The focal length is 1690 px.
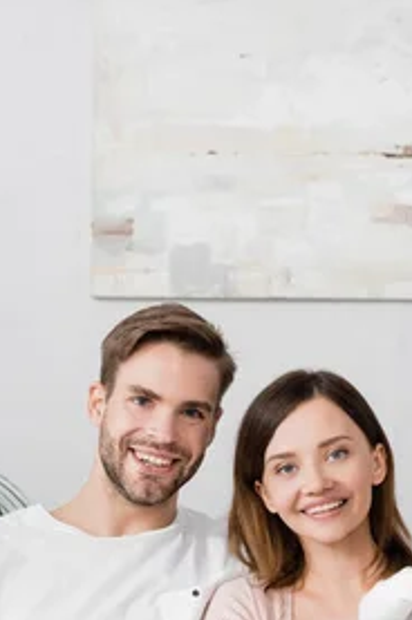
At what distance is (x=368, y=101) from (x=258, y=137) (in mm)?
234

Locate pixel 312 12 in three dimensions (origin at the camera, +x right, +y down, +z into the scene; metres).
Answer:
(0.22, -0.60, 3.45)

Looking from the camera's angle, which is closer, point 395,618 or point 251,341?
point 395,618

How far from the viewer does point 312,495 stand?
84.6 inches

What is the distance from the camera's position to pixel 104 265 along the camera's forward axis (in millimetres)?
3451

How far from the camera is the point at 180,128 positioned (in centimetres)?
346

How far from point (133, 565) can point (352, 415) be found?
0.36 metres

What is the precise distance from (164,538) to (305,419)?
27 centimetres

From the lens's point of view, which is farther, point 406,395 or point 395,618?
point 406,395

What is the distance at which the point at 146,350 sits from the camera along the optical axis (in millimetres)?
2301

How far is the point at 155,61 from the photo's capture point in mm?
3454

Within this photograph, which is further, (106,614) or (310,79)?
(310,79)

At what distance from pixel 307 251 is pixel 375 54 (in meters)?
0.42

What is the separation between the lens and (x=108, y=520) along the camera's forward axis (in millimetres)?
2297

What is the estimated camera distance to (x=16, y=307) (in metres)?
3.48

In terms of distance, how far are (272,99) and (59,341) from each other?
658 mm

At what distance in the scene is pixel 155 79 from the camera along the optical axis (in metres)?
3.45

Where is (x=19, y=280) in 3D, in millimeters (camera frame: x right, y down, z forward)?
(-384, -59, 3476)

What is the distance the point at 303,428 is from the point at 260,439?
7 cm

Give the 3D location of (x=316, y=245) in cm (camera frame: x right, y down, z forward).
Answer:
(23, -13, 344)

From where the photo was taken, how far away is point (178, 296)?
11.3ft
